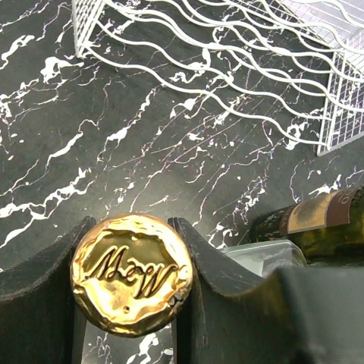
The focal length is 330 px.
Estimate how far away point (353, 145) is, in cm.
49.3
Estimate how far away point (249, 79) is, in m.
0.48
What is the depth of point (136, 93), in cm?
44.3
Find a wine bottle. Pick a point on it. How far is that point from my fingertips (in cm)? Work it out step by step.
Where the fingertips would meet: at (134, 224), depth ≈ 14.9 cm
Wine bottle: at (131, 274), depth ≈ 8.8 cm
Forward = object depth - fingertip depth = 8.8 - 14.9 = -6.1 cm
Right of the fingertips ≈ 0.2 cm
Down from the fingertips ≈ 0.6 cm
Straight-line distance = √(forward² + right² + down²) = √((-6.1)² + 0.2² + 0.6²) = 6.1 cm
